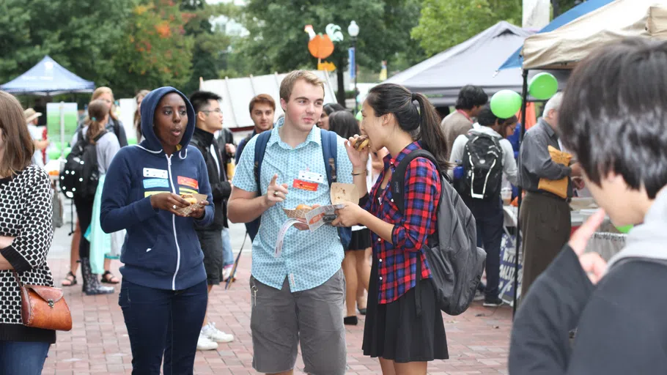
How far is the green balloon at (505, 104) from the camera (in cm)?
858.6
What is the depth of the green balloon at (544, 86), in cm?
807.0
